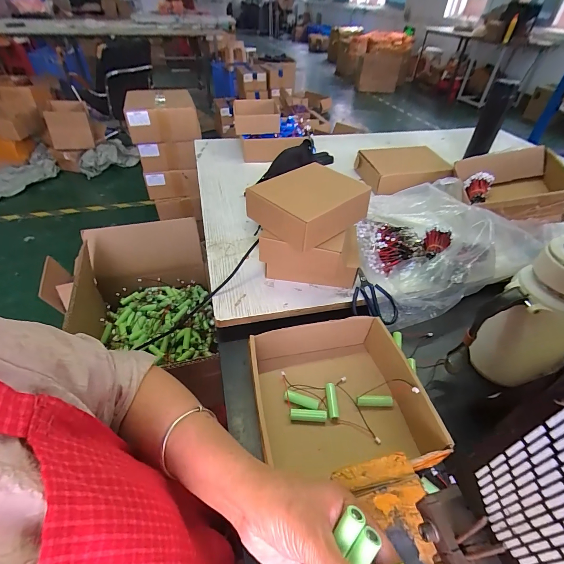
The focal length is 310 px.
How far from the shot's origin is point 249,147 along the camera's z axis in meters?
0.99

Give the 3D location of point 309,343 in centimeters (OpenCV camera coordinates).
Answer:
(4.3, 9.7, 49.3)

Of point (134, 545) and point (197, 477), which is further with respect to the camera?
point (197, 477)

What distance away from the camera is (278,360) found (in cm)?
49.8

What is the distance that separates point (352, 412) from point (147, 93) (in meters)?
2.01

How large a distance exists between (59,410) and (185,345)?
1.695 ft

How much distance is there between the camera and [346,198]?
18.93 inches

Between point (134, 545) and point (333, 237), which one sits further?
point (333, 237)

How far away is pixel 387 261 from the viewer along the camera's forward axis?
600 mm

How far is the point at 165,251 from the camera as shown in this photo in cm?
84.9

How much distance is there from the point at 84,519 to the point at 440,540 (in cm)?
20.8

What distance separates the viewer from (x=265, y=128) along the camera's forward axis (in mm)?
966

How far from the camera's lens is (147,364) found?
1.130 feet

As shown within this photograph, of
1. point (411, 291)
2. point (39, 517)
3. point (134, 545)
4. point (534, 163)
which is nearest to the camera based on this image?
point (39, 517)

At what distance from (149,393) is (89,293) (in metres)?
0.64

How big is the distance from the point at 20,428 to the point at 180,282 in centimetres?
71.8

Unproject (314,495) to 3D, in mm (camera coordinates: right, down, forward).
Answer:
(24, 155, 227)

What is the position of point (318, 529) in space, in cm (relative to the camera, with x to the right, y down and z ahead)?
(2.4, 16.2, 20.4)

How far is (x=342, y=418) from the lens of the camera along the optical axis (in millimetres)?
431

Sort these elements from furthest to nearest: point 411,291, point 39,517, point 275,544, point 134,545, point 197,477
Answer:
point 411,291
point 197,477
point 275,544
point 134,545
point 39,517

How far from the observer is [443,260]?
568 mm

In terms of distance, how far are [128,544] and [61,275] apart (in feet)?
5.31

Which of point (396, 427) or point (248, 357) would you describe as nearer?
point (396, 427)
